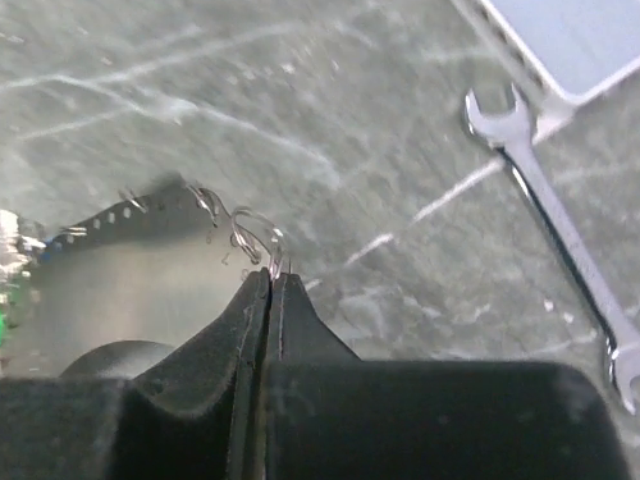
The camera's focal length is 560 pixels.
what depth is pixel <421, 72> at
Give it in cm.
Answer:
28.6 centimetres.
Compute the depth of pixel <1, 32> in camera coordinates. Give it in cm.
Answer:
28.2 centimetres.
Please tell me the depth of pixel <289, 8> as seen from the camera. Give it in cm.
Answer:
29.0 centimetres.
